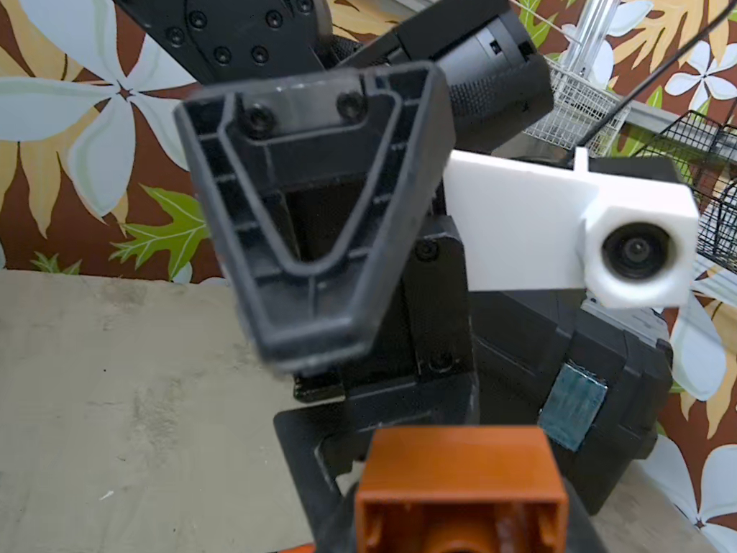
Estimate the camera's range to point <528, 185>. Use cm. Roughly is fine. Depth: 15 cm.
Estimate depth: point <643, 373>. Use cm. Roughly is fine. Around 42 cm.
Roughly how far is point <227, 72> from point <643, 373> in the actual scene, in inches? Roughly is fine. Close to 16 in.
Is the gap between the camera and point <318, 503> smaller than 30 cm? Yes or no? Yes.
